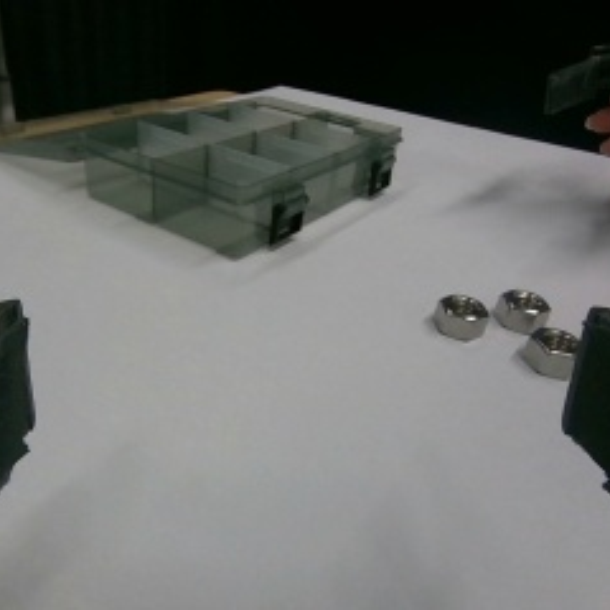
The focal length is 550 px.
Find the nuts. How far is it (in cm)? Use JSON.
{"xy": [522, 311], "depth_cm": 25.7}
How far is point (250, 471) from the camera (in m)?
0.18
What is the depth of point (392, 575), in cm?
15.1
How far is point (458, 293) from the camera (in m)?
0.29
